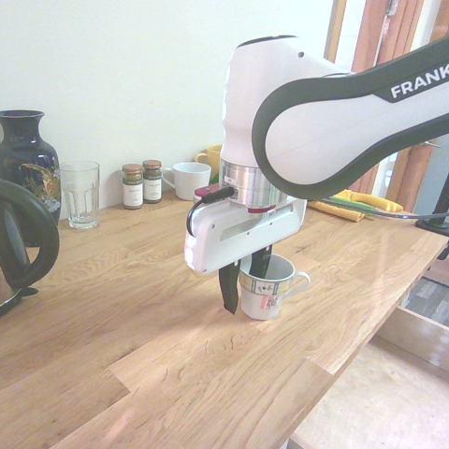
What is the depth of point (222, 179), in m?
0.44
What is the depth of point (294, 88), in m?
0.28
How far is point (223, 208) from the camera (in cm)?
42.2
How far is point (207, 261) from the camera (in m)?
0.43
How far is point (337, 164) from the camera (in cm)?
27.8
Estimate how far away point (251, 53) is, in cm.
36.9
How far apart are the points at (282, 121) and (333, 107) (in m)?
0.04
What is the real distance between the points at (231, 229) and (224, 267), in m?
0.06
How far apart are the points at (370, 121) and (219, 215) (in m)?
0.19
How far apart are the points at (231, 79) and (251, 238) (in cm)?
19.2
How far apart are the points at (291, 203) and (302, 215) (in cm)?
3.4
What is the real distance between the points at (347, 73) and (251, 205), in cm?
17.1
